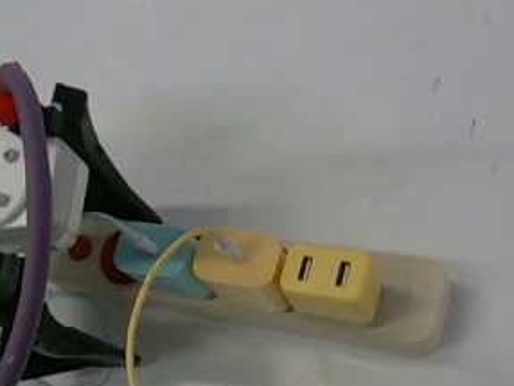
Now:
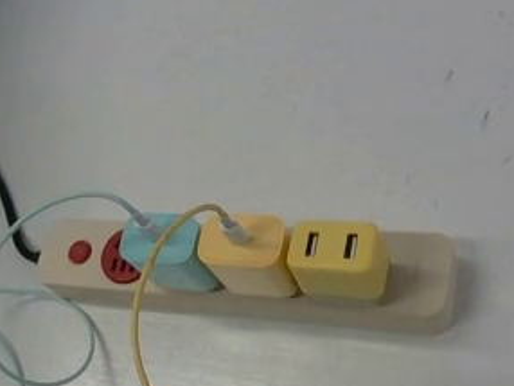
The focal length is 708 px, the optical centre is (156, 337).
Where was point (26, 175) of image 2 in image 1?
hidden
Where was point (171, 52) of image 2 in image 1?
[160, 60]
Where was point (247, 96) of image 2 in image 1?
[236, 103]
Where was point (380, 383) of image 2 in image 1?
out of view
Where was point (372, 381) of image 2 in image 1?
out of view
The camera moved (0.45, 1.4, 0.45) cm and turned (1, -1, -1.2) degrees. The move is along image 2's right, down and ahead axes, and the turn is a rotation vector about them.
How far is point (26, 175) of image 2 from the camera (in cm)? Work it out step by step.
In image 1: hidden, so can't triangulate
Depth by eye ≈ 52.7 cm
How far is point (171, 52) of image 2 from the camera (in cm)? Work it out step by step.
In image 1: (160, 60)
Lens distortion: small
Without the rotation = (160, 60) rotated by (-1, 1, 1.2) degrees = (178, 74)
Shift in y = 74 - 52 = 22 px
Pixels from centre = 74 - 337 = -263 px
Depth = (focal length × move down - pixels from centre × move ahead) / shift = (708 × 1.4 - (-263) × 0.45) / 22 = (991.2 - (-118.35)) / 22 = 1109.55 / 22 = 50.4 cm
